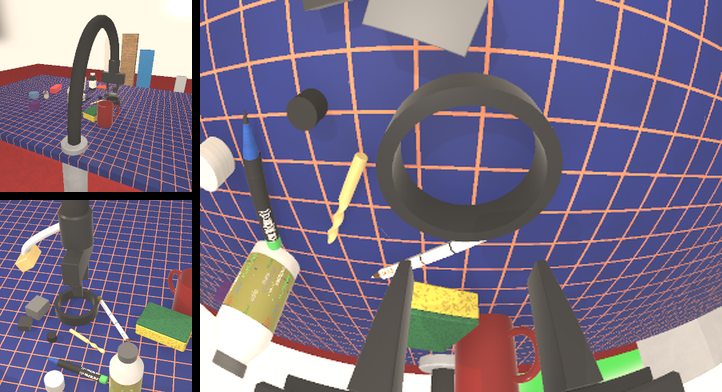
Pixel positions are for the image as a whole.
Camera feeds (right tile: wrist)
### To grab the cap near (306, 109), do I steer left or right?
left

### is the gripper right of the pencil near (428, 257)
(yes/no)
Yes.

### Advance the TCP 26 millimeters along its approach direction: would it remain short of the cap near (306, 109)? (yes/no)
Yes.

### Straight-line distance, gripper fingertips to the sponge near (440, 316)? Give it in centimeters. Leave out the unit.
13.3

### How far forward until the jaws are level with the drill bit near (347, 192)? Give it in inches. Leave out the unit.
2.4

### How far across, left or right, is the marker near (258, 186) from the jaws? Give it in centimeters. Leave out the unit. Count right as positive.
-14.3

